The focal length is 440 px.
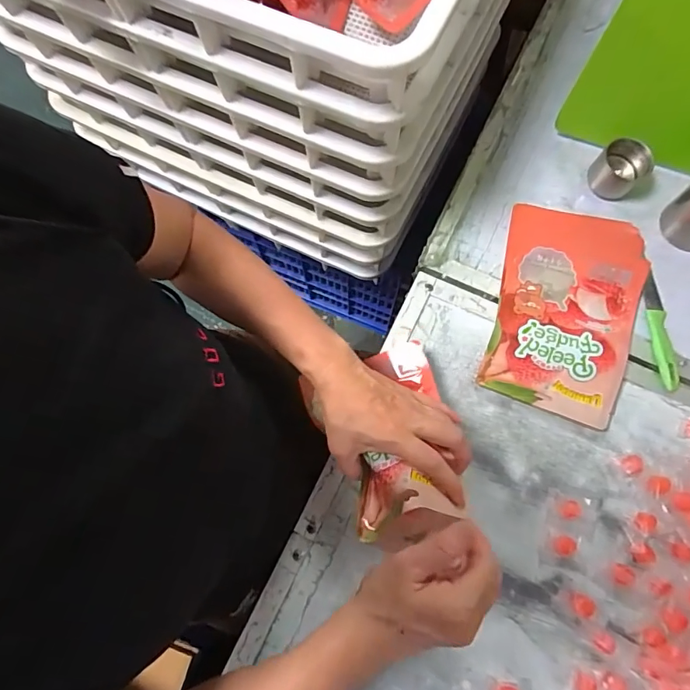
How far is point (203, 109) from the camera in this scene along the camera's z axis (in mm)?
560

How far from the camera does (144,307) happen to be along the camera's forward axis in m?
0.290

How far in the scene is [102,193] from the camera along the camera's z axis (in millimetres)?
337

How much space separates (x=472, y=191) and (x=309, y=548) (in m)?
0.501

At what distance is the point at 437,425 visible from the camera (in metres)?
0.414

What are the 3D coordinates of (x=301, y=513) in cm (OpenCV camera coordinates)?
(-4.9, 19.3, 50.9)

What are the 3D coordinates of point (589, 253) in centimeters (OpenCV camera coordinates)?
(31.9, -11.9, 58.0)

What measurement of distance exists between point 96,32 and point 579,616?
84.5 cm

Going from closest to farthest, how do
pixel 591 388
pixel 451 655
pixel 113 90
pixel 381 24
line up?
pixel 381 24 → pixel 451 655 → pixel 591 388 → pixel 113 90

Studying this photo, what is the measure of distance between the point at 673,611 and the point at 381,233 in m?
0.562

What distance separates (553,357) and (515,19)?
80.6 centimetres

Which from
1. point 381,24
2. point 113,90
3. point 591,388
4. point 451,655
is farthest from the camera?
point 113,90

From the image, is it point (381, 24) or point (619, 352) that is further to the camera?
point (619, 352)

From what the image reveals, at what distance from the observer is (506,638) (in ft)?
1.543

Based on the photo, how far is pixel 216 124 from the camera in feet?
1.873

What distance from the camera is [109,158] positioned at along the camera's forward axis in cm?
33.6

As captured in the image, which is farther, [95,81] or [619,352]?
[95,81]

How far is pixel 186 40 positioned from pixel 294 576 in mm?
573

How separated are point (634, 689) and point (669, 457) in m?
0.242

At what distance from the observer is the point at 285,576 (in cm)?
49.1

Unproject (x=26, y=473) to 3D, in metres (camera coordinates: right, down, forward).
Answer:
(-0.187, 0.075, 0.260)

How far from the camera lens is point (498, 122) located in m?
0.654

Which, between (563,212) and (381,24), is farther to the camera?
(563,212)
